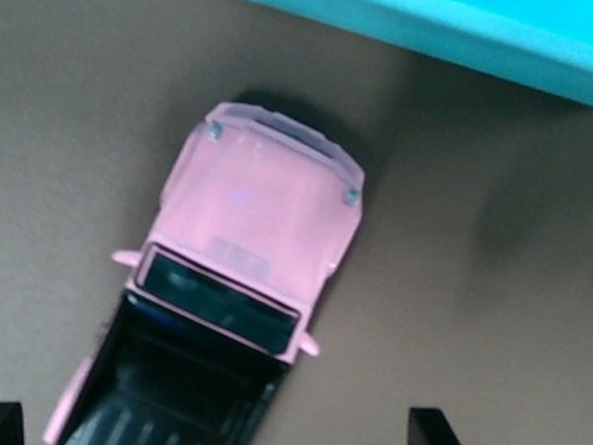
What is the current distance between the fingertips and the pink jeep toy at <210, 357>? That's about 1.8 cm.
